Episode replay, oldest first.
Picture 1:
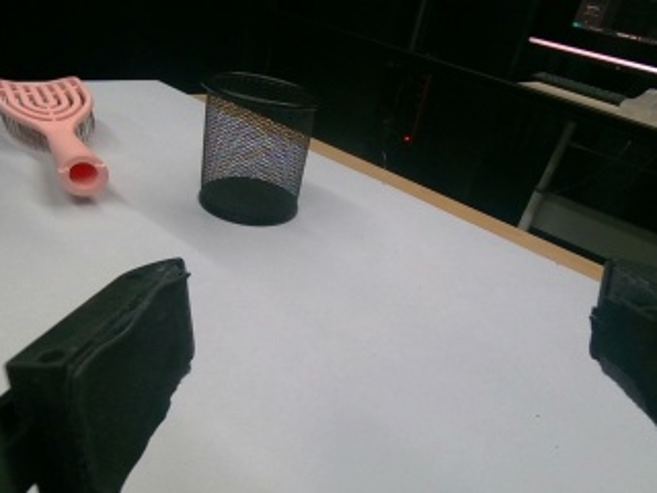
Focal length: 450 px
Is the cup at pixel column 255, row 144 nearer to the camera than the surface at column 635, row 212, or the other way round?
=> the cup at pixel column 255, row 144
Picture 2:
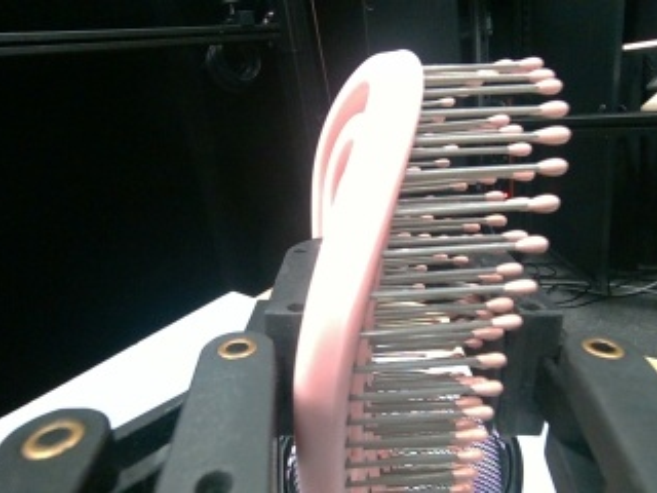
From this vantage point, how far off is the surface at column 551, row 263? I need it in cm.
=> 178.7 centimetres
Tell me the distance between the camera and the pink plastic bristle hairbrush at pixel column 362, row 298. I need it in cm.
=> 6.6 centimetres
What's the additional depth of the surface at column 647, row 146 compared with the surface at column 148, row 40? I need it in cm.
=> 55.0 centimetres
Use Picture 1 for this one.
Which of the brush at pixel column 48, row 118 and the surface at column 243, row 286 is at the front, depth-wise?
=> the surface at column 243, row 286
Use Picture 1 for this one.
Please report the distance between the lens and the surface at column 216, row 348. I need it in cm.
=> 23.6 centimetres
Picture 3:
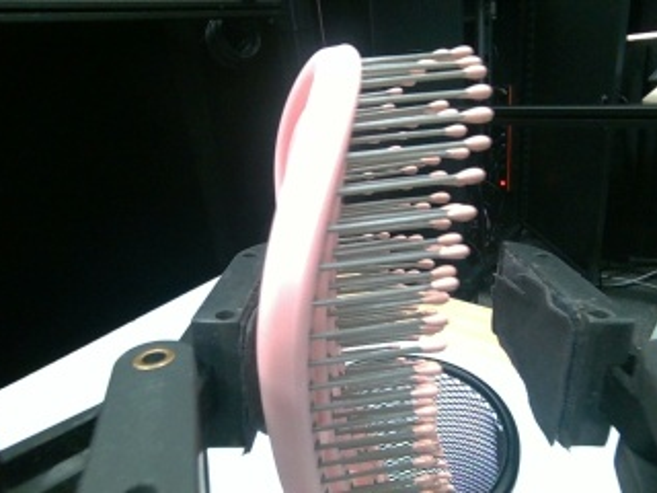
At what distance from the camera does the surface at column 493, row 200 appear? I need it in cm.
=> 178.4 centimetres
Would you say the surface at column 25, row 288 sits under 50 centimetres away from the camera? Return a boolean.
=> false
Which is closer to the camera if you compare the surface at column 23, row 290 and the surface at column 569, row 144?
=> the surface at column 23, row 290
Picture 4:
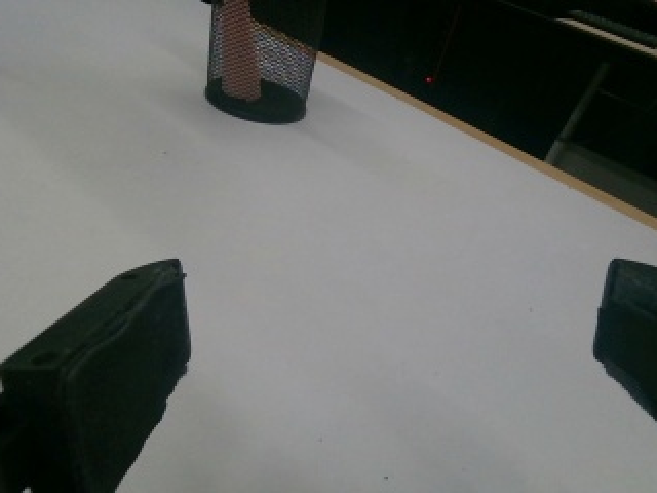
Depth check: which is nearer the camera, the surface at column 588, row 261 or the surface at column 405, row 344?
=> the surface at column 405, row 344
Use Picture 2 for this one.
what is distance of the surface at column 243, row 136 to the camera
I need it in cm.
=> 127.3 centimetres
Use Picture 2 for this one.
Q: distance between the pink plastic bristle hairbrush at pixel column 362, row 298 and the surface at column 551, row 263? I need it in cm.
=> 195.0 centimetres
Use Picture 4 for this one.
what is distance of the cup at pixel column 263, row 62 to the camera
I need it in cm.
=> 32.4 centimetres
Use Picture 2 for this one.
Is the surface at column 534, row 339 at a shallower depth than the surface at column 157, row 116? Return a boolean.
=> true
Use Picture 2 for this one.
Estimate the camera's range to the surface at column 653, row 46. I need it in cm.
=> 114.6 centimetres
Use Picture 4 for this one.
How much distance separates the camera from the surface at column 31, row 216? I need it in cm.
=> 21.1 centimetres
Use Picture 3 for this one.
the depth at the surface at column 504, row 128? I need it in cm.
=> 177.1 centimetres
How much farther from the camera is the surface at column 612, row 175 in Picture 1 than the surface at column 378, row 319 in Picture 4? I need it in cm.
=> 133.5 centimetres
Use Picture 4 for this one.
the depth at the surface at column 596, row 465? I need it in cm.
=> 16.8 centimetres
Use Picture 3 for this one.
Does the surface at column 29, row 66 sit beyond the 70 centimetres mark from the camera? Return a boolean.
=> true
